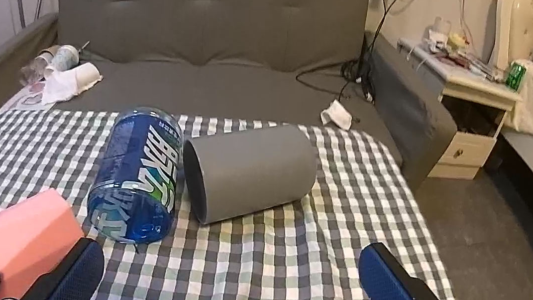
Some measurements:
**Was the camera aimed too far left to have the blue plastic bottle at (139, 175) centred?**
no

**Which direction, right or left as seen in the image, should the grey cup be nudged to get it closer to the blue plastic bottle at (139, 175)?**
left

